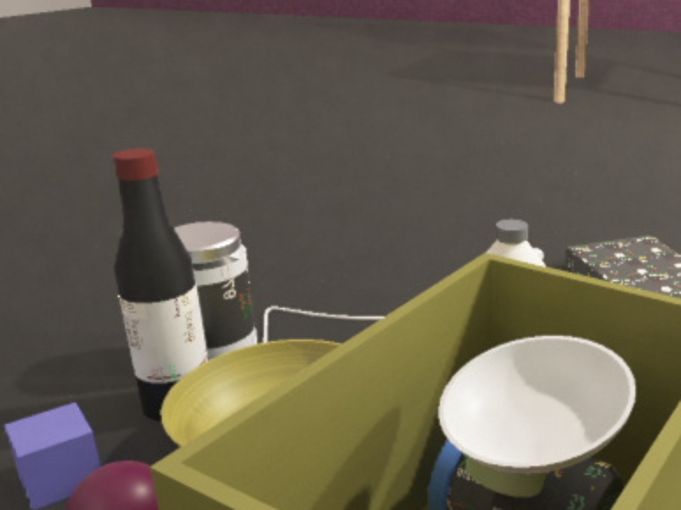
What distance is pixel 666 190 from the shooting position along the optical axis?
3.959ft

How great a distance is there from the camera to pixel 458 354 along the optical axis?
55.6cm

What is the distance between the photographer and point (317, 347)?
0.716m

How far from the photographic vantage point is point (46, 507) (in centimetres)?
61.7

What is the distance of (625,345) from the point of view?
510 millimetres

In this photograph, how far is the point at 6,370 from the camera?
816 millimetres

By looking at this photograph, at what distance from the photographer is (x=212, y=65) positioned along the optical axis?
8.221ft

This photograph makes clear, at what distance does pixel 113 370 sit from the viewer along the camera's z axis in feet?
2.621

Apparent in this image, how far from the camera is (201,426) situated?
0.663 m
